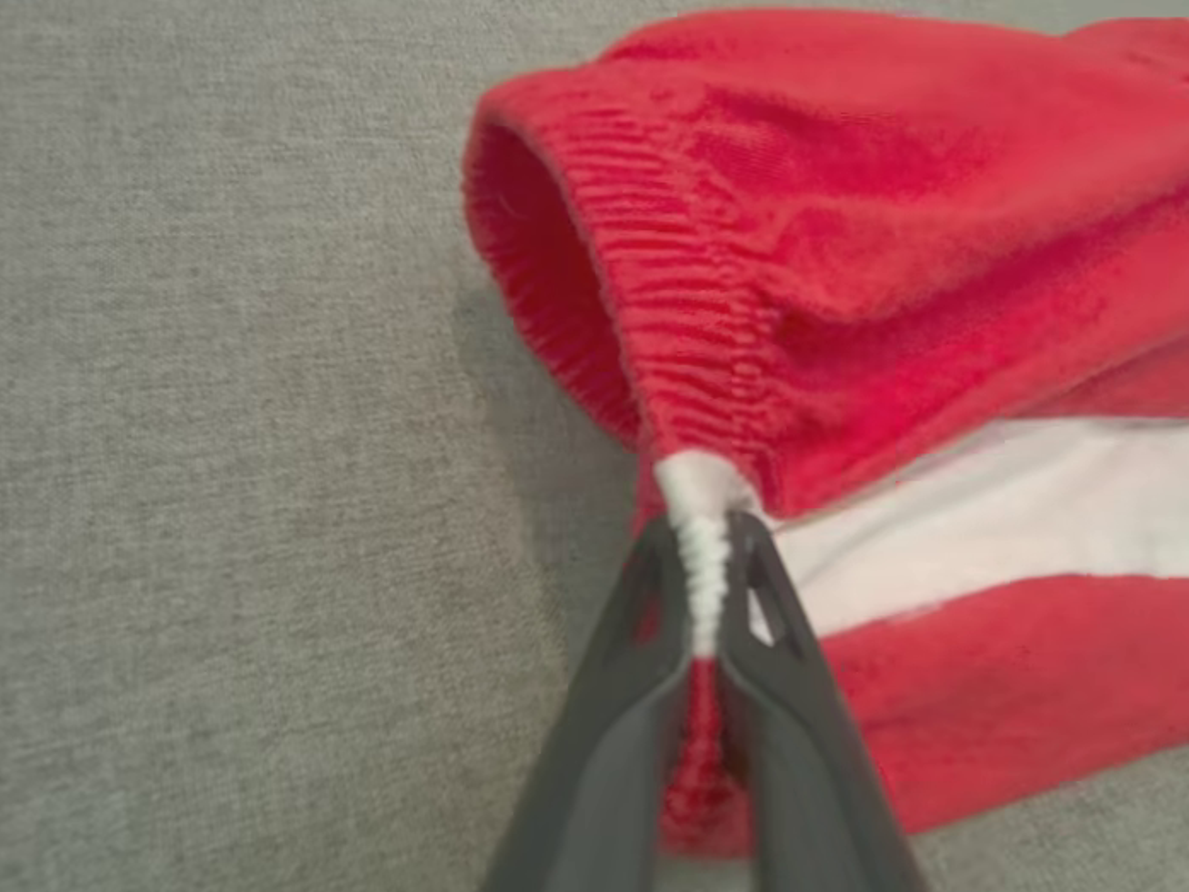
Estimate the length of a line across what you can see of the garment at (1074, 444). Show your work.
Actual size ≈ 14.0 cm
Opposite edges: (922, 21), (1181, 741)
Size in the image = √((1181 - 922)² + (741 - 21)²) = 765 px
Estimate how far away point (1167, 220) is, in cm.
14.8
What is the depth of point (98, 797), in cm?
10.5
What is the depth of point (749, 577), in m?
0.089
